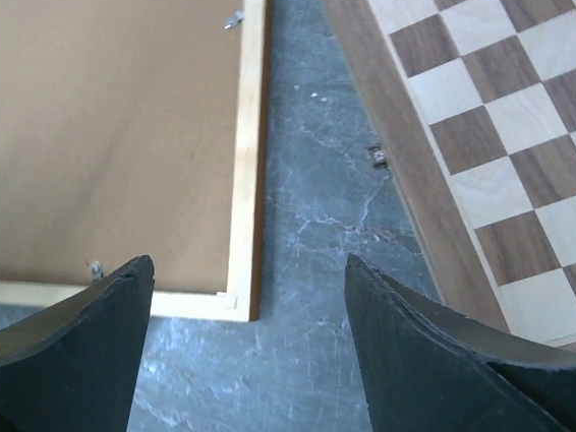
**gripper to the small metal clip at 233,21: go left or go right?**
left

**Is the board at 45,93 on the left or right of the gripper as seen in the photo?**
left

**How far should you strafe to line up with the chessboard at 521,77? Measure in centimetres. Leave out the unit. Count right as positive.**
14.4

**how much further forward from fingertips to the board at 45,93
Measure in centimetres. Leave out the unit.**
22.1

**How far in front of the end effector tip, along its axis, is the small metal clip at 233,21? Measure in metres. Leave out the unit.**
0.225

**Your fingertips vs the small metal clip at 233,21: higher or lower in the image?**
Lower.

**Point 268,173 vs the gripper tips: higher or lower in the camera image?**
Higher.

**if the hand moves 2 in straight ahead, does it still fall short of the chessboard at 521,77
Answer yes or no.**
Yes.

